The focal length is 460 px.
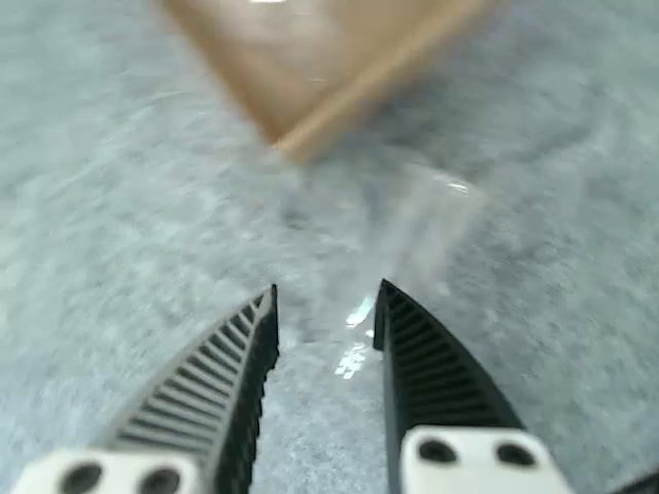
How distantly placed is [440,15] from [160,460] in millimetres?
220

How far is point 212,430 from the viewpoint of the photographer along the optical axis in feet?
0.276

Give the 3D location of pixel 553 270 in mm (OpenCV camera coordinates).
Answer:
(111, 9, 230)

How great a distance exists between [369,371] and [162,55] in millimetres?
197

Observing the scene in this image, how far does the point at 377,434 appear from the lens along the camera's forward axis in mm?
254

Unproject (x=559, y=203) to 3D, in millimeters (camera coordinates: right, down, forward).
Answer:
(112, -24, 226)

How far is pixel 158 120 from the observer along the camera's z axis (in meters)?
0.245

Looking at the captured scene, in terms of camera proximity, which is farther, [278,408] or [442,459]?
[278,408]

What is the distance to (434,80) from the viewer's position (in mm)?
225

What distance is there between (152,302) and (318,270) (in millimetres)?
97

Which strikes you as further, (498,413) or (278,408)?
(278,408)

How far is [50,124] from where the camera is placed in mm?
254

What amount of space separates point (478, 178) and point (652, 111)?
0.082 meters

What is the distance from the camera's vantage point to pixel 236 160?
243mm

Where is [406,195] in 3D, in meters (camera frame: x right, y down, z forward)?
(0.039, -0.029, 0.234)

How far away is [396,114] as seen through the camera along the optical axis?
0.752 ft

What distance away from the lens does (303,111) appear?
9.18 inches

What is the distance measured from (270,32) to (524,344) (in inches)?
7.88

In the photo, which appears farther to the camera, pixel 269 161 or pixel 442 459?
pixel 269 161

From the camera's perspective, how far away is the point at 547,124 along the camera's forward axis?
0.726 ft

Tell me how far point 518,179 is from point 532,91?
0.136 ft
